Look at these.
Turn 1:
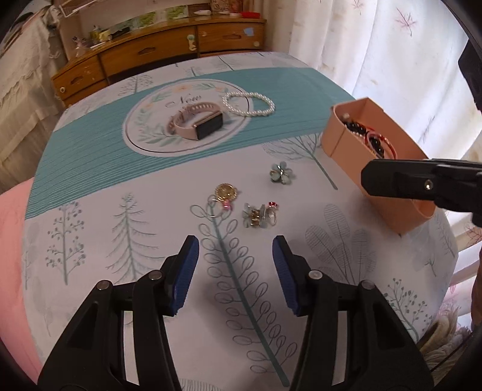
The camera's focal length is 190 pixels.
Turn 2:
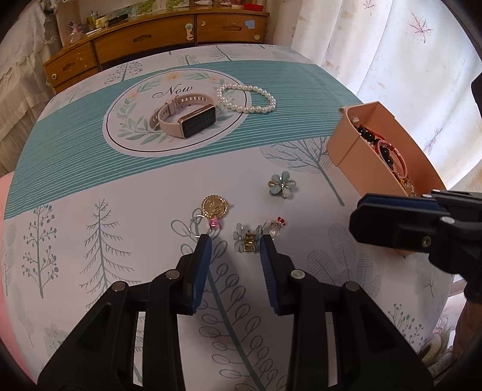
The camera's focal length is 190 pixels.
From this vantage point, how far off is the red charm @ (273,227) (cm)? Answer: 13.8
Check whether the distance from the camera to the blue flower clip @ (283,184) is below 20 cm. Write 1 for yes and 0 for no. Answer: 1
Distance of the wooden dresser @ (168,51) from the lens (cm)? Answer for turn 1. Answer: 66.7
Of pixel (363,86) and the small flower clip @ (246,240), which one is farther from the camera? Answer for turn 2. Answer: pixel (363,86)
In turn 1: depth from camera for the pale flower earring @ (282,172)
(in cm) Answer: 18.7
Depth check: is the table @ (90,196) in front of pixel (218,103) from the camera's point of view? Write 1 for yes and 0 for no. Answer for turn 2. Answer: 1
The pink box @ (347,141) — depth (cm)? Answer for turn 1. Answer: 16.9
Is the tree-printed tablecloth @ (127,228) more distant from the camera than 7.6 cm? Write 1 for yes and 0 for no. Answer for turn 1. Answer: 1
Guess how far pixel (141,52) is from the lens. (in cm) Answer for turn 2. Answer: 60.9
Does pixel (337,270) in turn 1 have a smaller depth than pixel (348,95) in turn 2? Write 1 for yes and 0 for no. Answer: 1
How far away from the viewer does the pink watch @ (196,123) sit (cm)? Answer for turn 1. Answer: 19.8
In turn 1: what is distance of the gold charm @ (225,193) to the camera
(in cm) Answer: 17.1
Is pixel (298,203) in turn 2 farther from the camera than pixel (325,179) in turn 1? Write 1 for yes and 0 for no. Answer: 0
